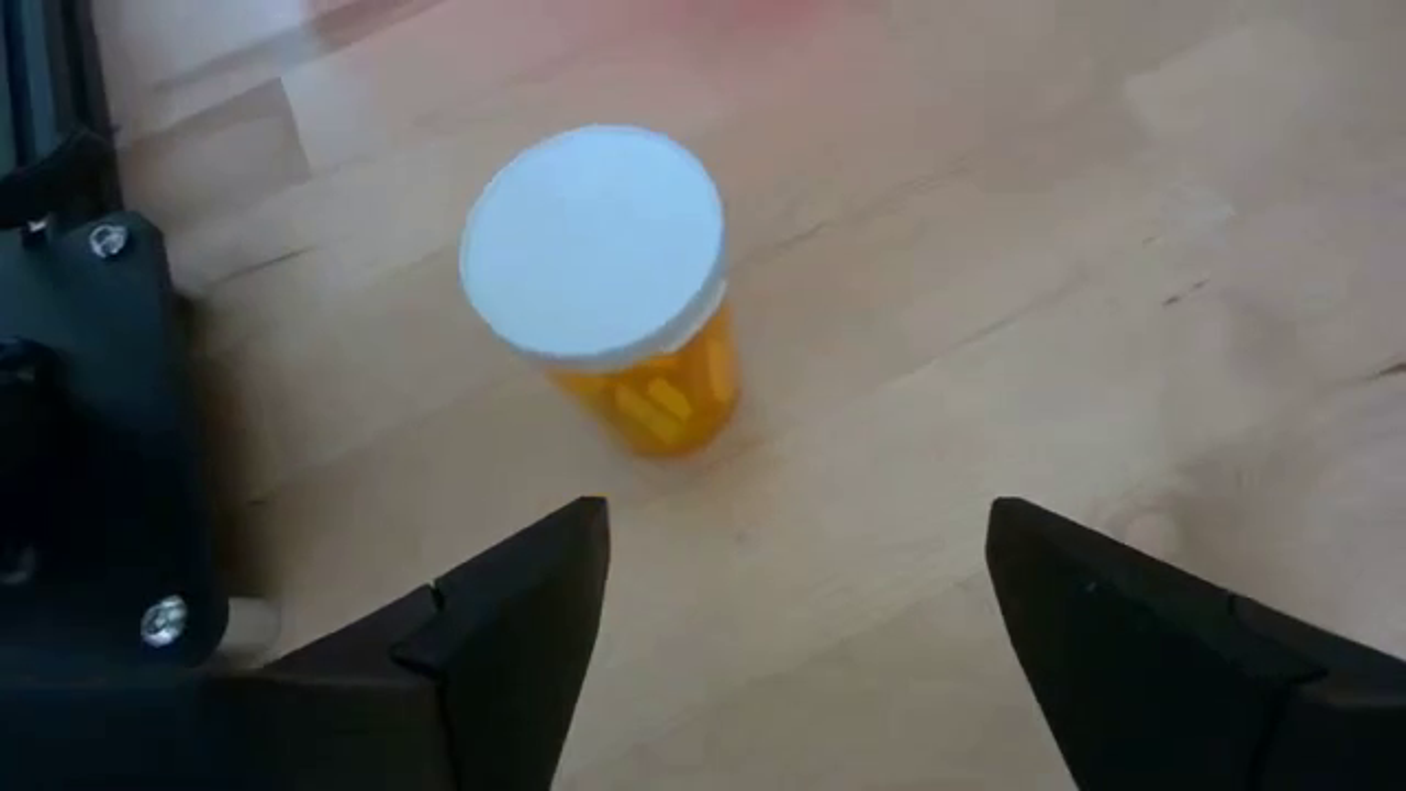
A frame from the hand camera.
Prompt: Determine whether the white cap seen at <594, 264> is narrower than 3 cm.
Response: No

